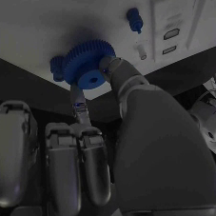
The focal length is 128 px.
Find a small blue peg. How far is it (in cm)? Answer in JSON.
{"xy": [134, 22], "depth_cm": 11.3}
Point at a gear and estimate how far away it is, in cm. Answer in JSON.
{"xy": [82, 64], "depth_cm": 13.3}
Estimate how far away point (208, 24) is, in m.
0.144
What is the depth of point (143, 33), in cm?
15.1
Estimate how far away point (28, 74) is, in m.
0.147
